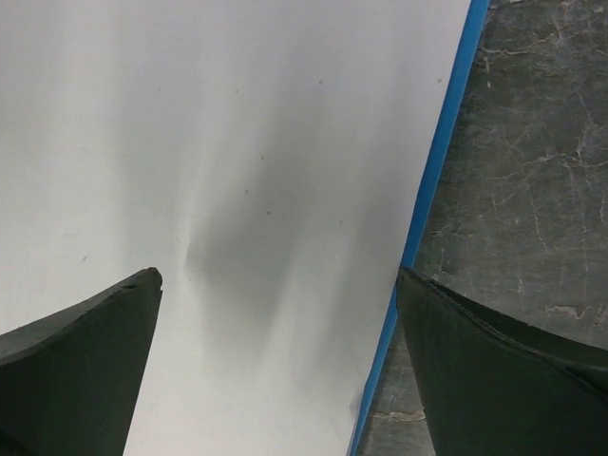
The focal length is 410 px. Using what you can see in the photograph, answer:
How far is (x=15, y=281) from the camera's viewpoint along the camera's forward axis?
203 mm

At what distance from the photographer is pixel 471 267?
0.18 meters

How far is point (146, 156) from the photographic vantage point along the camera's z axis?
7.10 inches

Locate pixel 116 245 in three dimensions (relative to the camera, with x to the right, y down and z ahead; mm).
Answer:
(-90, 8, 192)

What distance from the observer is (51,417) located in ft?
0.25

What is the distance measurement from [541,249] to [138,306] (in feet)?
0.54

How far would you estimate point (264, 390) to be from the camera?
0.670 feet

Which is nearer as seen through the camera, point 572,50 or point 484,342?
point 484,342

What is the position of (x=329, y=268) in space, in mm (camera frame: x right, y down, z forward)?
(11, 18, 187)

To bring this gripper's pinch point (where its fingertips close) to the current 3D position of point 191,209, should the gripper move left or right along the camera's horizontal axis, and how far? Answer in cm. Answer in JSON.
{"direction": "left", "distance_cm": 4.1}

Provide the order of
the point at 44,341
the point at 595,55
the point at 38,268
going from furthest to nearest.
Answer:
1. the point at 38,268
2. the point at 595,55
3. the point at 44,341

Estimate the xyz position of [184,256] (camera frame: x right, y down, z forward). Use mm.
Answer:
(-56, 14, 190)

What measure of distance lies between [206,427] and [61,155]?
154 millimetres

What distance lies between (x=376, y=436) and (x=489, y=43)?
0.19 m

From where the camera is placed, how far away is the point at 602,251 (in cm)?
17.9

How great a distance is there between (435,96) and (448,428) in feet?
0.40

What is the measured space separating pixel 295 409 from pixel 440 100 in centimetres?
15.9

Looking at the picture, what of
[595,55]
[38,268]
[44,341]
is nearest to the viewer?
[44,341]

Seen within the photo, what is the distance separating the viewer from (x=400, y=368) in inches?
7.89

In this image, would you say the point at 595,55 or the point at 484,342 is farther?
the point at 595,55

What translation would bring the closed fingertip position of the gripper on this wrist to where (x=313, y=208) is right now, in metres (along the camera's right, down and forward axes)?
(0.014, -0.026, 0.031)

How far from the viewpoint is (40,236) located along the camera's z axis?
0.20 m

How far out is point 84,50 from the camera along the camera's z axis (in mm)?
172

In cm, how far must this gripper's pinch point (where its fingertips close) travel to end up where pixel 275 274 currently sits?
4.0

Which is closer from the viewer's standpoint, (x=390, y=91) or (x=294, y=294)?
(x=390, y=91)

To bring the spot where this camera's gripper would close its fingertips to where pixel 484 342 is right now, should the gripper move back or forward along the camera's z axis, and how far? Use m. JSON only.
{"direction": "back", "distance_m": 0.061}

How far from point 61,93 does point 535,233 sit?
0.22 meters
